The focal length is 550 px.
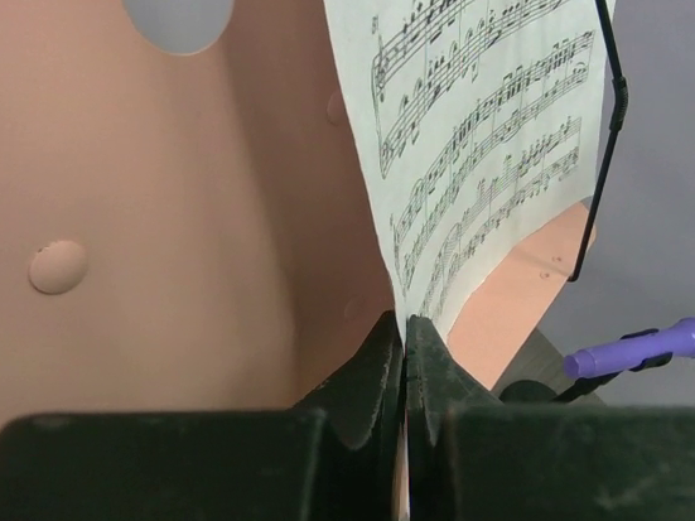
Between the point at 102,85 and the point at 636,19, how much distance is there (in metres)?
0.69

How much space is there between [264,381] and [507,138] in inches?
5.24

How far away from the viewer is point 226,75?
3.44 inches

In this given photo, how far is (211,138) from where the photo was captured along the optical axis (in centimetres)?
9.1

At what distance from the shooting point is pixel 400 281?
13.0 cm

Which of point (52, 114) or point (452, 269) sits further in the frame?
point (452, 269)

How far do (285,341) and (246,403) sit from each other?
0.02 m

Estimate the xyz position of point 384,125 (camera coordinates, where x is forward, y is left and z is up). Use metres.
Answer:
(0.110, -0.008, 0.027)

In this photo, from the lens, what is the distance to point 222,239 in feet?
0.33

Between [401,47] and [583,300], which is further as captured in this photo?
[583,300]

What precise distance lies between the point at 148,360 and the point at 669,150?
2.267 ft

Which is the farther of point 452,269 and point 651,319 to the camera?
point 651,319

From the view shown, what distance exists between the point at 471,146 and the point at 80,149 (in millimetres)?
125

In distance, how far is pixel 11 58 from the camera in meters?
0.07

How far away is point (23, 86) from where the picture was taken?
0.07 metres

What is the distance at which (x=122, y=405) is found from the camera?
0.10 metres

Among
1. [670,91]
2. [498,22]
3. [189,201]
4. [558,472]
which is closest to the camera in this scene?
[558,472]

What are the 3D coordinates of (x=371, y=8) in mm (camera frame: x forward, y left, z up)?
(98, -5, 45)

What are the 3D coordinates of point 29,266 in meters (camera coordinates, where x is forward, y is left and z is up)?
(0.080, 0.043, -0.001)

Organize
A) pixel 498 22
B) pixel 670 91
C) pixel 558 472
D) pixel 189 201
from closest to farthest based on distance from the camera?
1. pixel 558 472
2. pixel 189 201
3. pixel 498 22
4. pixel 670 91

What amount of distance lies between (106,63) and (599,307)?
821 millimetres

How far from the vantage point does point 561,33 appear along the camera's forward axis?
203 mm

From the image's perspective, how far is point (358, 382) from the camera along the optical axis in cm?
9.4
